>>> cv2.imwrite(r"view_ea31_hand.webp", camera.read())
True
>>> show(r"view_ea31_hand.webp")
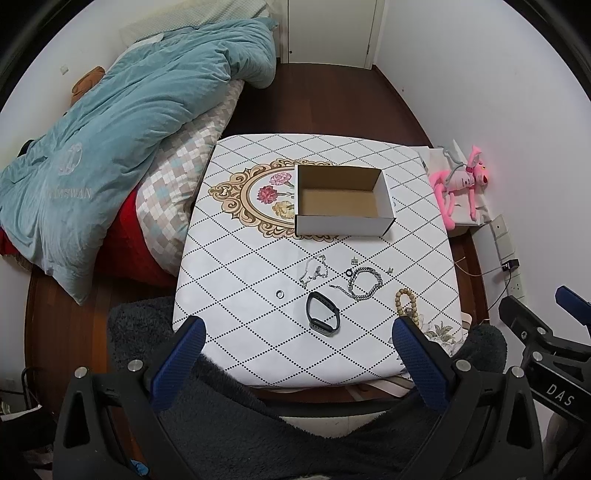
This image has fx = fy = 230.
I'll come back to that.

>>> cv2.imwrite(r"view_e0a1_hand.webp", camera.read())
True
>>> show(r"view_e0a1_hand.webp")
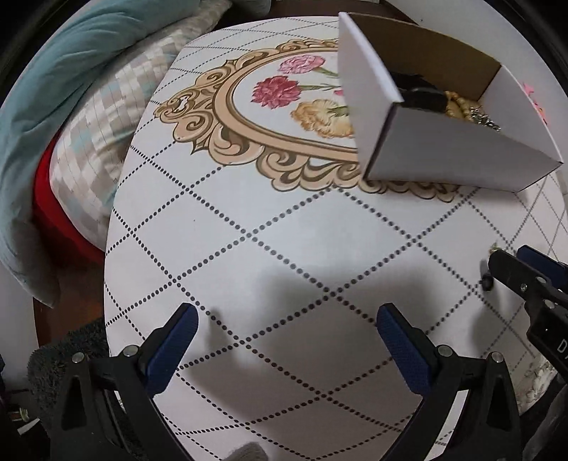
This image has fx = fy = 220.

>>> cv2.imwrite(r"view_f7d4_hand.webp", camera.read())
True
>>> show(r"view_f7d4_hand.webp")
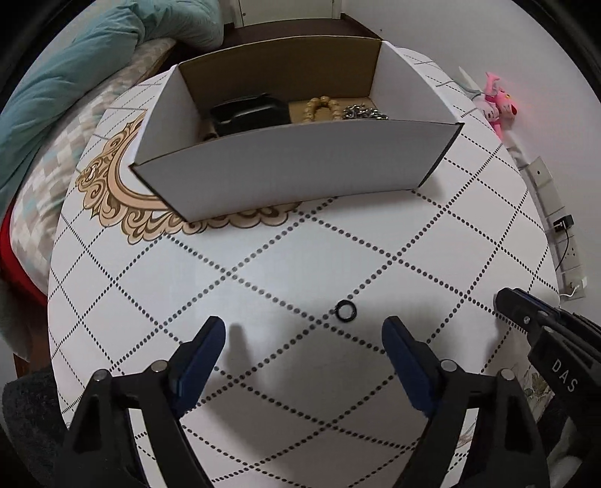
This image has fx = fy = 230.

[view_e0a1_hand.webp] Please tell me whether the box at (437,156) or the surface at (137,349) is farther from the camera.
the box at (437,156)

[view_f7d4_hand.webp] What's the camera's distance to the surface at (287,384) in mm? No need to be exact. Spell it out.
one hundred twenty millimetres

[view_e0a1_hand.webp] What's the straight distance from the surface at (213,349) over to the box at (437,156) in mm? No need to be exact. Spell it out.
one hundred eighty millimetres

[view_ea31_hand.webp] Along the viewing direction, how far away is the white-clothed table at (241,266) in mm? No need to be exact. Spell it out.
four hundred three millimetres

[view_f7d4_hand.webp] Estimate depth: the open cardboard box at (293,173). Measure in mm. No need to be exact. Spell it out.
one hundred twenty-one millimetres

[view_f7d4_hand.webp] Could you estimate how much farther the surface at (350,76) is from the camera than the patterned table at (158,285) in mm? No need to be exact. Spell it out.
twenty-three millimetres

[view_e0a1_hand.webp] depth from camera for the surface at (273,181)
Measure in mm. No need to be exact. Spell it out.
one hundred forty-one millimetres

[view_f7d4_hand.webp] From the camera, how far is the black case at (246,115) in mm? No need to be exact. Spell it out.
one hundred thirty-six millimetres

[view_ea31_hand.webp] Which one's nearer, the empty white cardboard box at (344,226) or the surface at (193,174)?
the empty white cardboard box at (344,226)

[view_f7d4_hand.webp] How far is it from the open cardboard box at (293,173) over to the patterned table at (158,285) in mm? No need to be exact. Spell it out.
one hundred eighteen millimetres

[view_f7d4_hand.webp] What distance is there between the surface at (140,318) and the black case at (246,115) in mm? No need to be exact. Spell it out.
one hundred sixty-three millimetres

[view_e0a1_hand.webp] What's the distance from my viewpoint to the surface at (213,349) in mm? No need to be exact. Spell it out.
one hundred twenty-four millimetres

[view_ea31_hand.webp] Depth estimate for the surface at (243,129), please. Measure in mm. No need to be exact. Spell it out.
one thousand one hundred ninety-three millimetres

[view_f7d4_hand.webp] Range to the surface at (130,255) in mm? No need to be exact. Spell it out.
one hundred forty-five millimetres

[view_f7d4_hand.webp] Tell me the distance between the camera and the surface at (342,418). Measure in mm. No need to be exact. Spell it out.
one hundred thirteen millimetres

